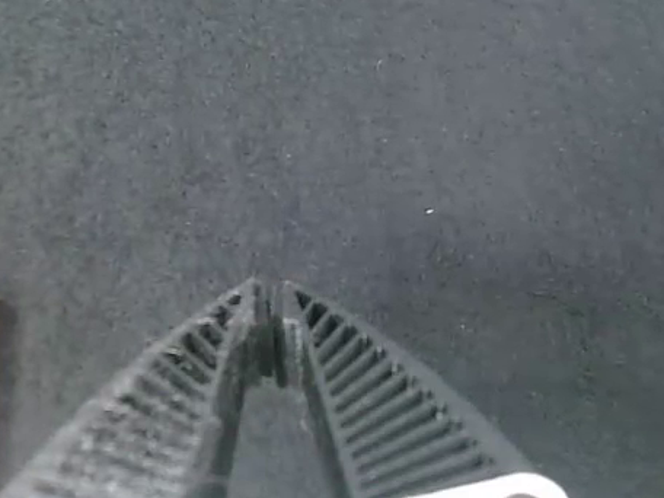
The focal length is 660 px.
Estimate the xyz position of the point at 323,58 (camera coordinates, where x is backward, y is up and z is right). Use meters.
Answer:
(-0.190, 0.055, -0.002)

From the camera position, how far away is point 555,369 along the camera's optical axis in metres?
0.173

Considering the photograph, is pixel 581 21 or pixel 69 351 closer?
pixel 69 351

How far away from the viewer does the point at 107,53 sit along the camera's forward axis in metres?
0.187

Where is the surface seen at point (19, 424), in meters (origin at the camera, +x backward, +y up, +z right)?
(-0.163, -0.043, -0.076)

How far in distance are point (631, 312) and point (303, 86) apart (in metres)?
0.108

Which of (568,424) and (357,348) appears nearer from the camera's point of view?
(357,348)

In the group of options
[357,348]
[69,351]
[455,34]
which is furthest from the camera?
[455,34]

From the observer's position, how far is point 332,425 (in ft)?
0.318

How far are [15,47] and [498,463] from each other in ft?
0.563

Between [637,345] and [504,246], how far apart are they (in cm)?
4.2

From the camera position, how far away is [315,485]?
16.4cm

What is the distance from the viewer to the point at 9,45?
0.610 ft

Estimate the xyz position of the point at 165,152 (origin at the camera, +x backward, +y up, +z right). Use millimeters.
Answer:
(-181, 27, -46)

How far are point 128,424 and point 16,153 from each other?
0.375 feet

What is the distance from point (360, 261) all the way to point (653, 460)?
8.8cm

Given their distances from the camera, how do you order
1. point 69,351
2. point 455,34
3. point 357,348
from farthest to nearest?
point 455,34
point 69,351
point 357,348

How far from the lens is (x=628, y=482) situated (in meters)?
0.167

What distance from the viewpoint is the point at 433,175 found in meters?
0.183

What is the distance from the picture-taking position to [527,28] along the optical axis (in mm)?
195

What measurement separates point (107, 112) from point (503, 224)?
0.114 m

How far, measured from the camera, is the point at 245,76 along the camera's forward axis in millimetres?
187
